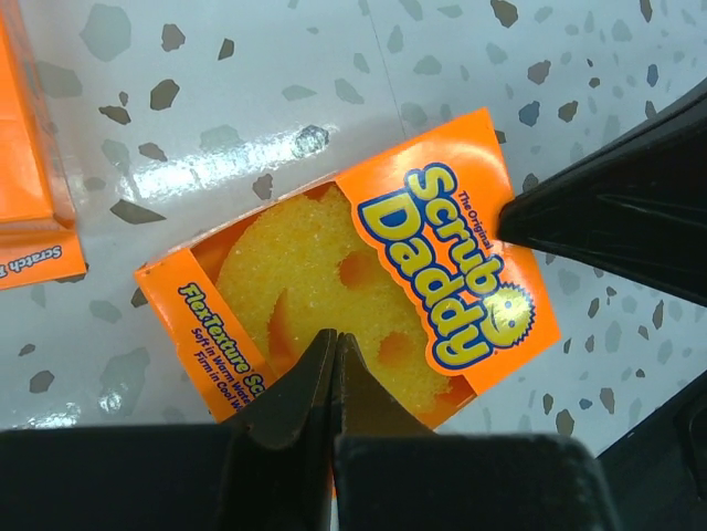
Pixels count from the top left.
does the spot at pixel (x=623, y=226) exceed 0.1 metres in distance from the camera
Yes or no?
yes
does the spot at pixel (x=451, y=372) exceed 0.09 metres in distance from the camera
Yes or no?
yes
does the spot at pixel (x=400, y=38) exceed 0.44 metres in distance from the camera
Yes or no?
no
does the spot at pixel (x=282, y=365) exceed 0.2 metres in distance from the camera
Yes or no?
no
